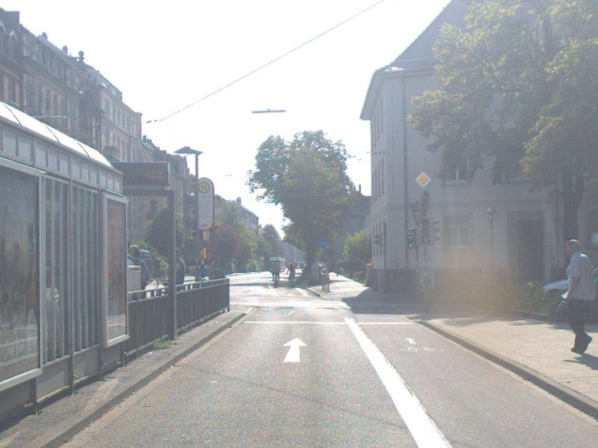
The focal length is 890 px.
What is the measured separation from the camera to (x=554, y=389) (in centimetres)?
1062

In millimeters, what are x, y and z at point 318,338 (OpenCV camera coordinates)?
(414, 2366, 19323)

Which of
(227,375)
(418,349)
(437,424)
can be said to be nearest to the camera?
(437,424)

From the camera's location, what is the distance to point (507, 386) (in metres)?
11.1

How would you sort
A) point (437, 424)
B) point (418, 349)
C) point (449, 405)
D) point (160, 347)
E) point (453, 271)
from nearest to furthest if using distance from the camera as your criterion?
point (437, 424), point (449, 405), point (160, 347), point (418, 349), point (453, 271)

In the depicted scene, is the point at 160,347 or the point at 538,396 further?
the point at 160,347

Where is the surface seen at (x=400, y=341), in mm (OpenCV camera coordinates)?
(2069, 2295, 18051)

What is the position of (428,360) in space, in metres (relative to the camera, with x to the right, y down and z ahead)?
(2.12, 2.13, 14.45)

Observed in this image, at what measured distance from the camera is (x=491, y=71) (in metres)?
35.4

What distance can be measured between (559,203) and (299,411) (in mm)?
33143

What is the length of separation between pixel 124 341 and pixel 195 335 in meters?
6.43

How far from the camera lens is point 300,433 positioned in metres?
8.11

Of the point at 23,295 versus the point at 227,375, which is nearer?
the point at 23,295

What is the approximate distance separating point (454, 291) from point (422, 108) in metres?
9.20

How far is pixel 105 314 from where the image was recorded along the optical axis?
1125 cm

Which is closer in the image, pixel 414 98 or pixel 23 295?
pixel 23 295

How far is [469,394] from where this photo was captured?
10.5m

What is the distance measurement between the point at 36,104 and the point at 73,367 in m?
68.3

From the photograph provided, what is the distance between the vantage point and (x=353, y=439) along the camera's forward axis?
789cm

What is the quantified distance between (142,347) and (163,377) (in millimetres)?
1589

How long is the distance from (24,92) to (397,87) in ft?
126

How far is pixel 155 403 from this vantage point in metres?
10.0

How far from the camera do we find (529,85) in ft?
105
